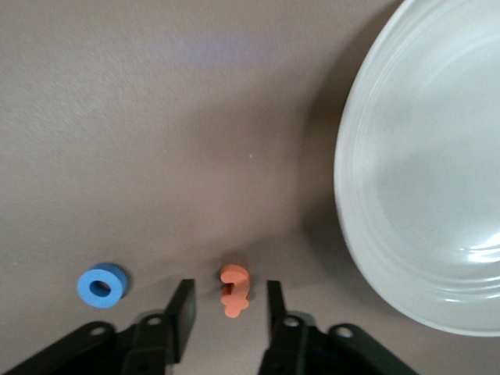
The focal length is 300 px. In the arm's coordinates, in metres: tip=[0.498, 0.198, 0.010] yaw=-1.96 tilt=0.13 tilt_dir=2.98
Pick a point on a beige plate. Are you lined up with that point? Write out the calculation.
Beige plate: pixel (422, 180)
Spot straight below the gripper: (232, 293)
Error right in the image: about 0.105 m
Error up in the image: about 0.061 m
Image right, in the arm's axes = (cos(yaw), sin(yaw)) = (cos(-1.96), sin(-1.96)) = (-0.379, -0.925)
Image up, in the arm's axes = (-sin(yaw), cos(yaw)) = (0.925, -0.379)
Move = error right * image right + error up * image up = 0.105 * (-0.379, -0.925) + 0.061 * (0.925, -0.379) = (0.017, -0.120) m
New position = tip + move = (0.498, 0.198) + (0.017, -0.120) = (0.515, 0.078) m
Distance to move = sqrt(0.017^2 + (-0.120)^2) = 0.121 m
Lined up (within 0.02 m)? 0.121 >= 0.02, so no
